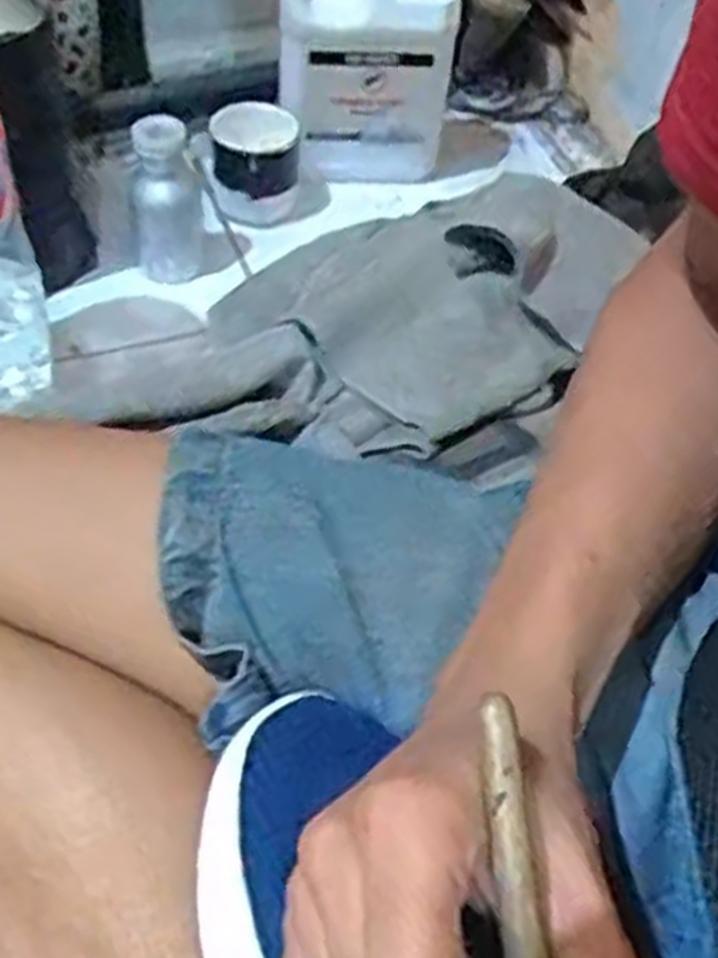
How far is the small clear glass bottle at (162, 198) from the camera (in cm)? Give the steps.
Opposite edges: (161, 113), (171, 283)
Actual span ≈ 11.4 cm
Span in the image = √((171 - 161)² + (283 - 113)²) = 170 px
Focal length ≈ 1050 px
Distance from the camera = focal length · actual span / span in the image = 1050 · 11.4 / 170 = 70.4 cm
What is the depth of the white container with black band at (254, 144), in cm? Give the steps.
Opposite edges: (254, 101), (254, 199)
Actual span ≈ 7.2 cm
Span in the image = 199 - 101 = 98 px
Distance from the camera = focal length · actual span / span in the image = 1050 · 7.2 / 98 = 77.1 cm
